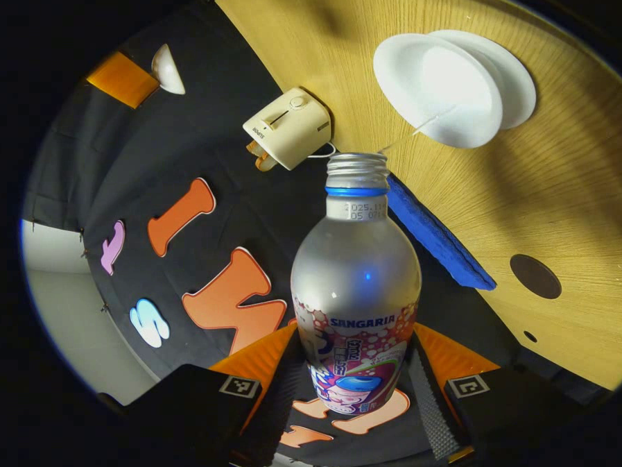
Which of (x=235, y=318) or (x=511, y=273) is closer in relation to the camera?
(x=511, y=273)

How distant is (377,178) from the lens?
89 millimetres

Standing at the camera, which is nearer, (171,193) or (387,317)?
(387,317)

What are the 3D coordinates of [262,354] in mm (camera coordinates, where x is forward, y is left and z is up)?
(101, 29, -72)

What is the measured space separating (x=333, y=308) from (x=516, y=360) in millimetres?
720

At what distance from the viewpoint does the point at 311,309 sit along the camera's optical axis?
0.304ft

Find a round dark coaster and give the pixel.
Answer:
(534,275)

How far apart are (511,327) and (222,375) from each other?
63.7cm

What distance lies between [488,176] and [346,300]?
0.213m

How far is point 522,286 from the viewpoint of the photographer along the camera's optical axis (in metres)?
0.221

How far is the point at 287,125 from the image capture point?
397 millimetres

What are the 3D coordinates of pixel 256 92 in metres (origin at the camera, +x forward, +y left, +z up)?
(0.500, 0.176, 0.448)

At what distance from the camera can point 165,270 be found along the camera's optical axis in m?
0.638

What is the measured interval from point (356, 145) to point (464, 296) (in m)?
0.477

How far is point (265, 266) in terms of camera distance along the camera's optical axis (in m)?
0.544

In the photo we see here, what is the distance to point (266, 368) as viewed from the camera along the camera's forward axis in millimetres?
87

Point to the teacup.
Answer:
[440, 94]

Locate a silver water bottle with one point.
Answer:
(356, 273)

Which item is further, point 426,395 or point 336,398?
point 336,398

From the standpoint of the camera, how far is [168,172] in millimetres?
557
